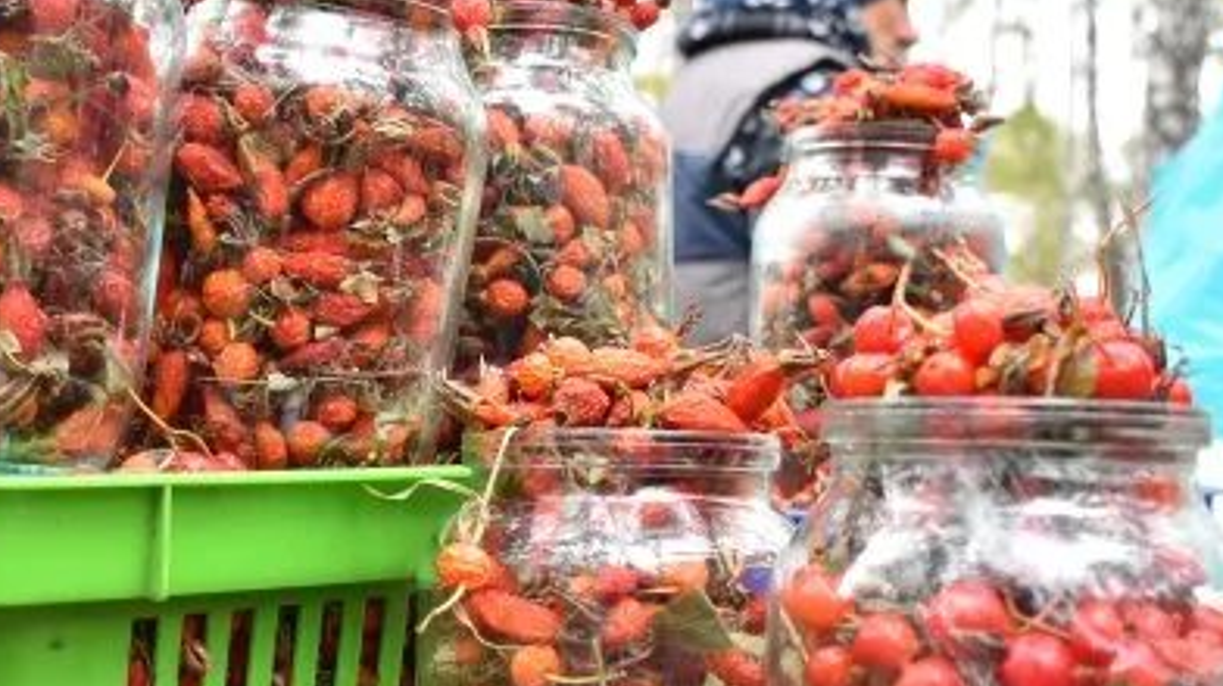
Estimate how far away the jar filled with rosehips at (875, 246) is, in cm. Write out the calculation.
Edges: (753, 233), (1005, 233)
True size ≈ 11.0 cm
Size in the image = 1005 - 753 = 252 px
Focal length ≈ 1740 px
Distance from the camera = focal length * true size / size in the image = 1740 * 11.0 / 252 = 76.0 cm
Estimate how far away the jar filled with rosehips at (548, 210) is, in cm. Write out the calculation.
Edges: (529, 0), (506, 364)
True size ≈ 14.1 cm
Size in the image = sqrt((529 - 506)^2 + (364 - 0)^2) = 365 px
Distance from the camera = focal length * true size / size in the image = 1740 * 14.1 / 365 = 67.2 cm
